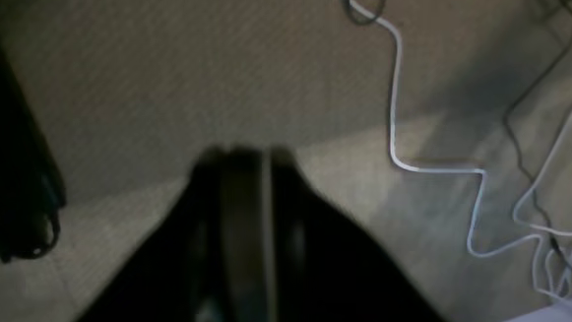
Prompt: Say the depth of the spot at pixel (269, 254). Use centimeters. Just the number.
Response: 8.8

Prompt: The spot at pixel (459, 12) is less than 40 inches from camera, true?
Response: yes

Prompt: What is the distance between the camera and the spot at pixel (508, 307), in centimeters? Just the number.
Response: 126.2

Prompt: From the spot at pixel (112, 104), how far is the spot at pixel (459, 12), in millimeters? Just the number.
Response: 483

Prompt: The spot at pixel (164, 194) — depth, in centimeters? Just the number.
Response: 74.8

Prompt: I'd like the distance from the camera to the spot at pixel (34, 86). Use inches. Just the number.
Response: 23.8

